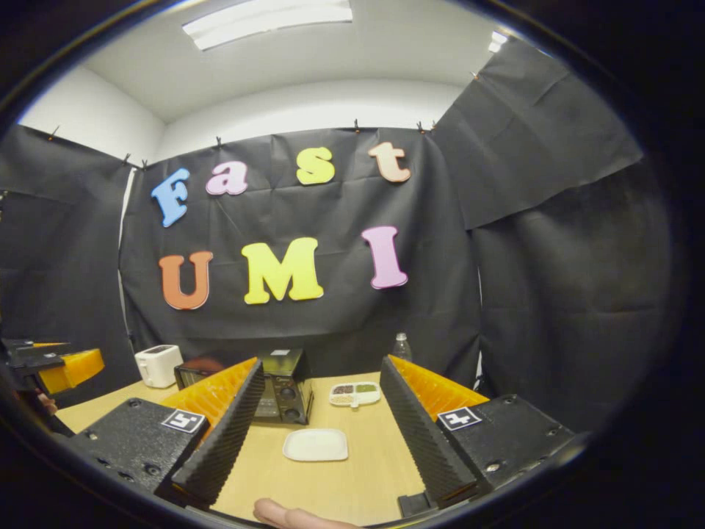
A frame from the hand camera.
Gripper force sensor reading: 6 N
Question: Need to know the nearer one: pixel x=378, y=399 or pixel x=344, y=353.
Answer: pixel x=378, y=399

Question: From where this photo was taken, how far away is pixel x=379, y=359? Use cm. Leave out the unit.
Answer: 96.1

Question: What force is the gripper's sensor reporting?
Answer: The gripper's force sensor is reporting 6 N.

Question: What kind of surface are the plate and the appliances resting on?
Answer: They are resting on a light wood-coloured tabletop.

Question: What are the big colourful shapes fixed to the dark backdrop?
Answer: Letters of the alphabet

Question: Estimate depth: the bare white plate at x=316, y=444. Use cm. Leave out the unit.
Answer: 36.7

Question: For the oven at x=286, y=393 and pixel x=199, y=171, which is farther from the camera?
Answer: pixel x=199, y=171

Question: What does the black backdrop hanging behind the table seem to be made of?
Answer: It seems to be made of fabric.

